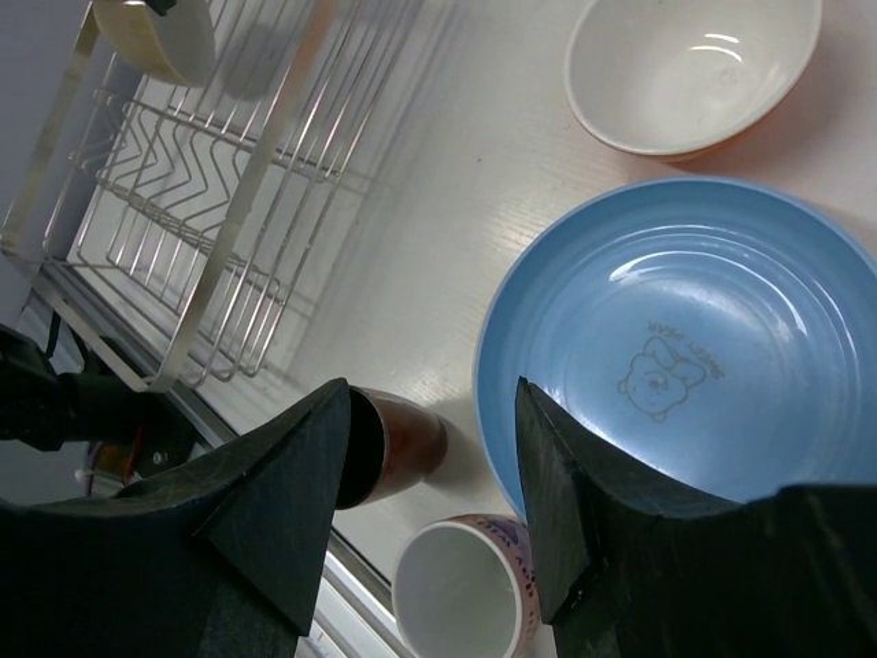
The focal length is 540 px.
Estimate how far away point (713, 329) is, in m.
0.263
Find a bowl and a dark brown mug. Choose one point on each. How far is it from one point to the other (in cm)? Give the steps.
Bowl: at (668, 76), depth ≈ 31.9 cm
Dark brown mug: at (398, 444), depth ≈ 28.8 cm
Difference across the image ≈ 26.6 cm
Depth difference = 31.9 − 28.8 = 3.1 cm
Distance = √(difference across the image² + depth difference²) = √(26.6² + 3.1²) = 26.8 cm
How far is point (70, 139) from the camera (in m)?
0.641
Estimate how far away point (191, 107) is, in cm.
57.1
